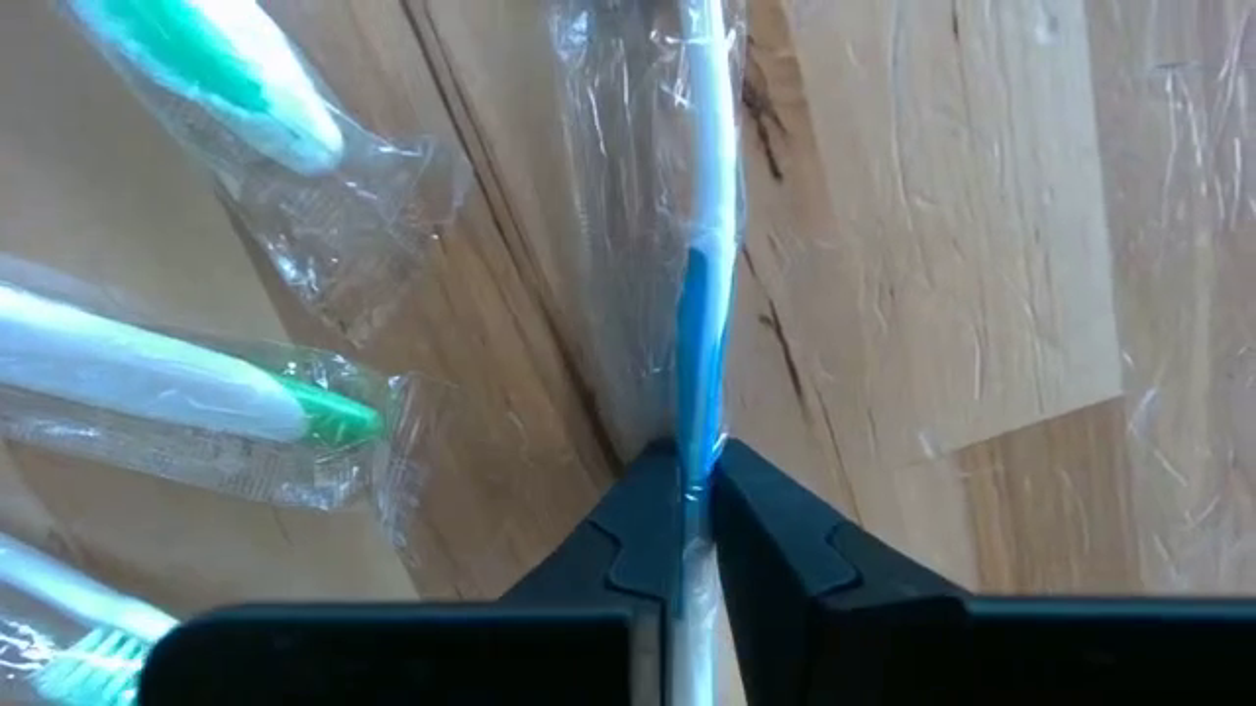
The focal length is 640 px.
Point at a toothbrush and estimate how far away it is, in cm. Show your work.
Position in the image: (85, 359)
Edges: (171, 422), (196, 346)
Size in pixels = √((196 - 171)² + (422 - 346)²) = 80 px
Real size ≈ 1.1 cm
Distance = focal length · real size / size in pixels = 640 · 1.1 / 80 = 8.8 cm
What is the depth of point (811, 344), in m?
0.102
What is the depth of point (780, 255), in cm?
9.7
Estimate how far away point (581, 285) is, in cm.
9.4
